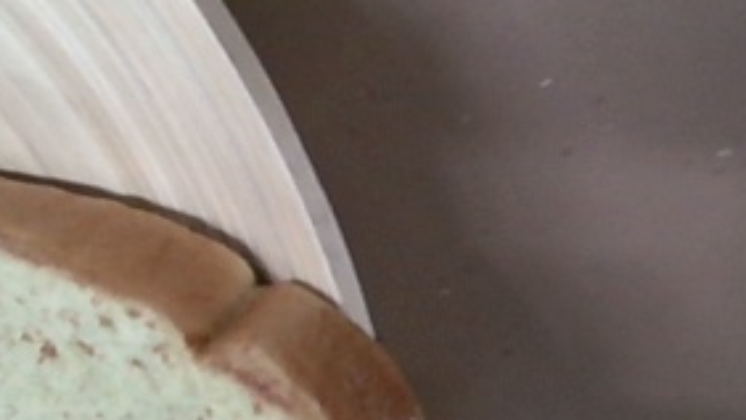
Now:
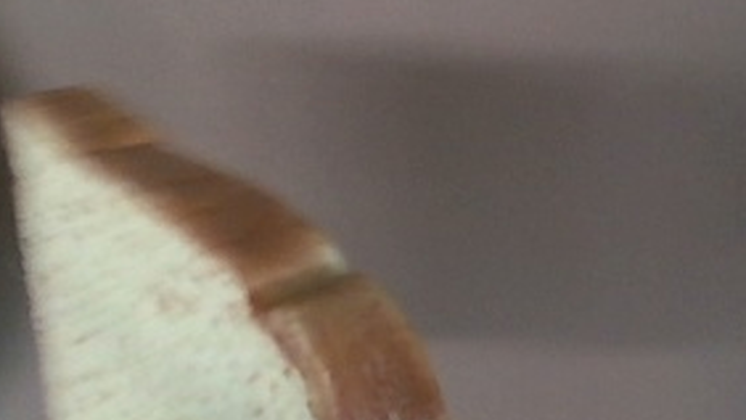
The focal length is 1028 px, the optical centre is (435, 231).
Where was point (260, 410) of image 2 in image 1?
moved
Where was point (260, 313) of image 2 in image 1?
moved
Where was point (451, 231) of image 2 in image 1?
out of view
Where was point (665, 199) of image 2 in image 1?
out of view
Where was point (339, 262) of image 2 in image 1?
moved
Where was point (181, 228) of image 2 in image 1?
moved
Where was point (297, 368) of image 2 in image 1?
moved
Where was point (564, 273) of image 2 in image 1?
out of view
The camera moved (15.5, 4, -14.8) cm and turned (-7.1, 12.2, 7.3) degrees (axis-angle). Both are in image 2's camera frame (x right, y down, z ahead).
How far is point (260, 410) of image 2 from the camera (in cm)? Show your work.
Match in image 1: it moved, so can't triangulate
Depth ≈ 14.6 cm
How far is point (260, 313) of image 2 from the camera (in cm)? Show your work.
Match in image 1: it moved, so can't triangulate
Depth ≈ 14.1 cm
